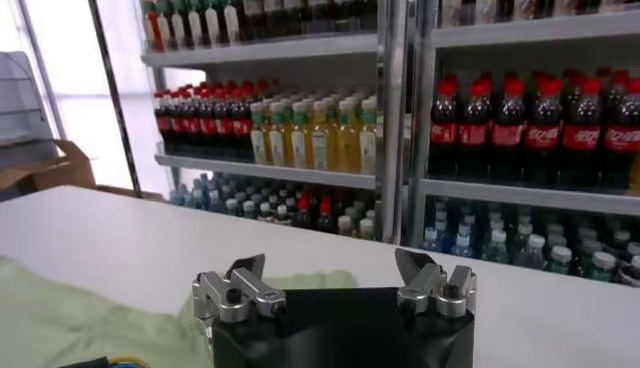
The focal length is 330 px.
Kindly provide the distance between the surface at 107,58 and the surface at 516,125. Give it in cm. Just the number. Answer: 125
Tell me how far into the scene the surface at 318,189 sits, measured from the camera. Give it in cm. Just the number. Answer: 116
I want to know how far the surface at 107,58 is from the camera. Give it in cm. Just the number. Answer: 110
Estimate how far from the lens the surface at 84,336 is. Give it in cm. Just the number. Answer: 31
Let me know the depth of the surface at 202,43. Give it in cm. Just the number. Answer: 108
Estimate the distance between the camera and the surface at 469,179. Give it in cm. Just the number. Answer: 82
